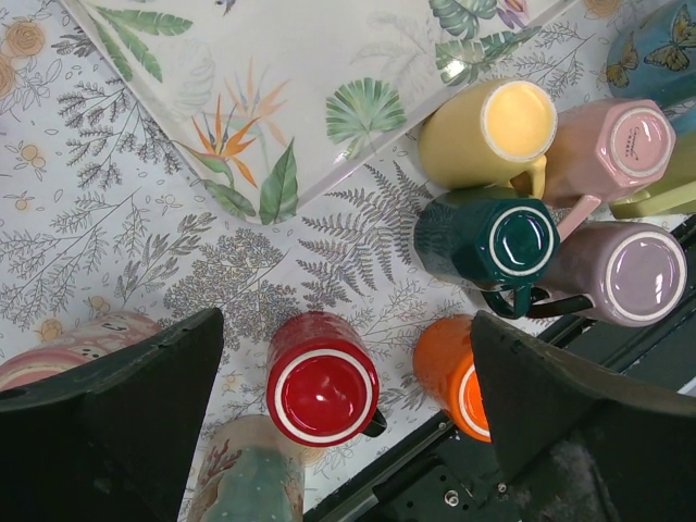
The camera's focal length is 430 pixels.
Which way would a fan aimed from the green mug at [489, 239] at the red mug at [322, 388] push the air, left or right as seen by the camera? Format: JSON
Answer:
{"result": "left"}
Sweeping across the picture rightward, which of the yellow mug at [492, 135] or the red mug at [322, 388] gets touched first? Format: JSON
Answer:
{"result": "the red mug"}
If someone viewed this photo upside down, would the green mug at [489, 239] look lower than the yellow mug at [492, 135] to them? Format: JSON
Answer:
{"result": "no"}
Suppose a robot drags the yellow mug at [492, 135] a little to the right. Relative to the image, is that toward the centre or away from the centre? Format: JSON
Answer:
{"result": "away from the centre"}
